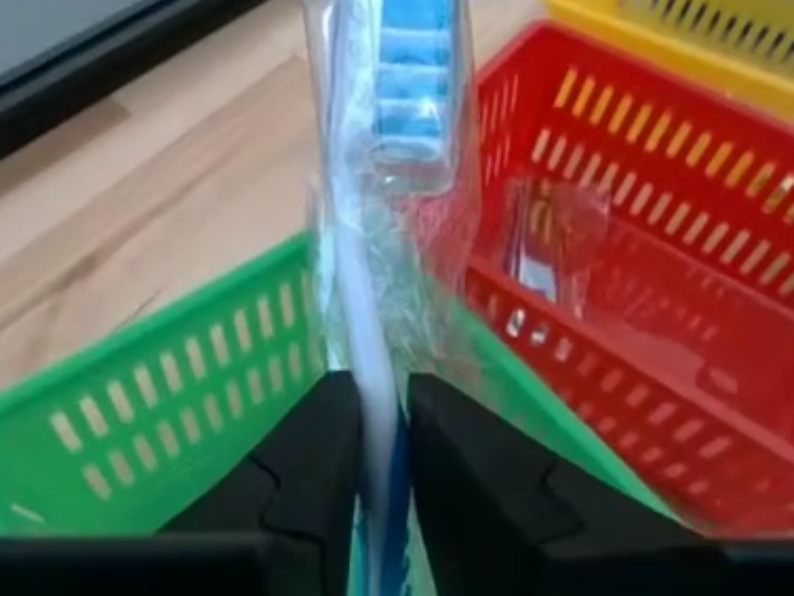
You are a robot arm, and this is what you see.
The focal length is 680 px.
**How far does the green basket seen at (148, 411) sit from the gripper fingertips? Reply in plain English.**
Around 85mm to the green basket seen at (148, 411).

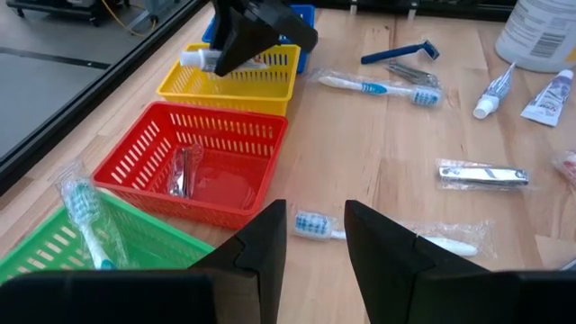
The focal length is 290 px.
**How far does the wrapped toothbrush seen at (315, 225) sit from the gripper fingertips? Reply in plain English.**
Around 153mm to the wrapped toothbrush seen at (315, 225).

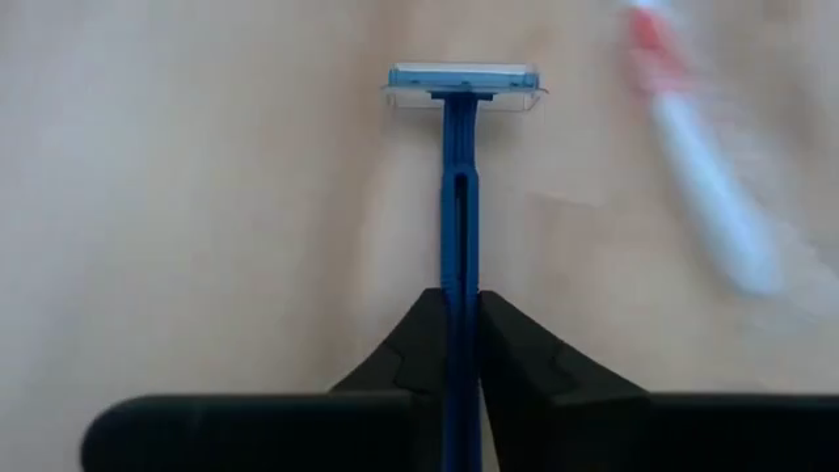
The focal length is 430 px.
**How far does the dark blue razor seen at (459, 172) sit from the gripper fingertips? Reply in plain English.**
Around 36mm to the dark blue razor seen at (459, 172).

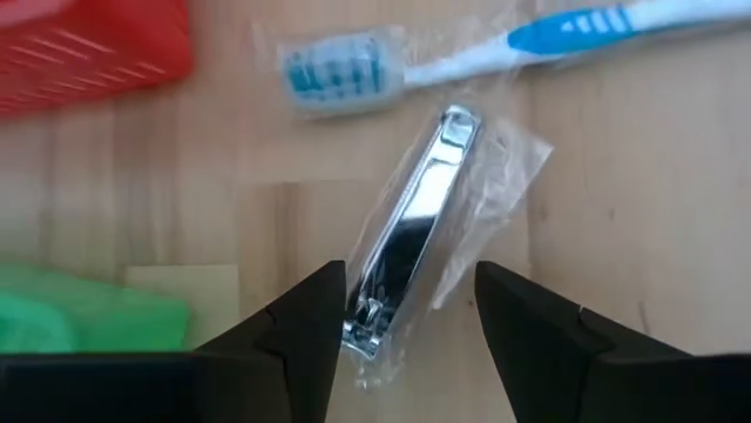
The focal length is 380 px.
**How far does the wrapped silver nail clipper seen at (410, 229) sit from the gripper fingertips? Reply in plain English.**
Around 15mm to the wrapped silver nail clipper seen at (410, 229).

